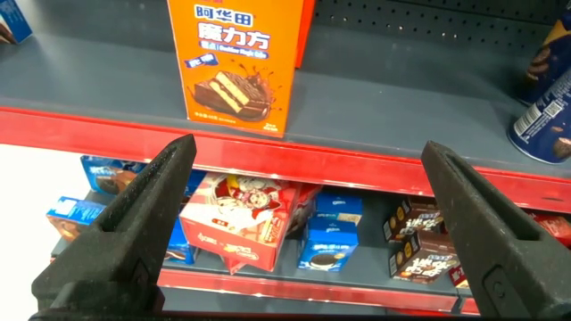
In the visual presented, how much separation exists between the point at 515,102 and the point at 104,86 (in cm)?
52.6

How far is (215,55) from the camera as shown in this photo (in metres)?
0.240

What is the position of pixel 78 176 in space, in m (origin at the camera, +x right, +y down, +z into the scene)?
(-0.509, 0.031, 0.710)

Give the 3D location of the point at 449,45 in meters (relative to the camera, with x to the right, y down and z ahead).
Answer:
(0.278, -0.201, 0.492)

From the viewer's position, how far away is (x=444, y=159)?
0.110m

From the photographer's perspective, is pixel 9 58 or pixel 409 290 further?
pixel 409 290

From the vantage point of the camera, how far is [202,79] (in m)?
0.259

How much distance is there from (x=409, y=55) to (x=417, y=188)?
9.32 inches

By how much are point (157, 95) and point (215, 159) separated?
0.096 meters

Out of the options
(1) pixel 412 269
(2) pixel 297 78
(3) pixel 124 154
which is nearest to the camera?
(3) pixel 124 154

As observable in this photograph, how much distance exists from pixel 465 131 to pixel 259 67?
26.0cm

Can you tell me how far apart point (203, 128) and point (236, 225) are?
0.182 meters

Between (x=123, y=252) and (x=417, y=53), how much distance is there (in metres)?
0.500

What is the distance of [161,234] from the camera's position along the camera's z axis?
0.306 ft

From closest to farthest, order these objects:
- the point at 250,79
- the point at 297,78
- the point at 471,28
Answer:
the point at 250,79 → the point at 297,78 → the point at 471,28

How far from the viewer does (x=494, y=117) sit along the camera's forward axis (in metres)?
0.374

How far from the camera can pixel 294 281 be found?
60.1 centimetres

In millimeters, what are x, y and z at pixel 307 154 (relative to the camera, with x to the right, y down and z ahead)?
(22, -10, 301)

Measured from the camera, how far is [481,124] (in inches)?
14.15

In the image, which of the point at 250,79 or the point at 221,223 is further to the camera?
the point at 221,223

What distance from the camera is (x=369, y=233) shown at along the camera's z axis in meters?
0.691

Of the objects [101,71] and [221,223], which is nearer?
[101,71]

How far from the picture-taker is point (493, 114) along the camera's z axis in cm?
37.6
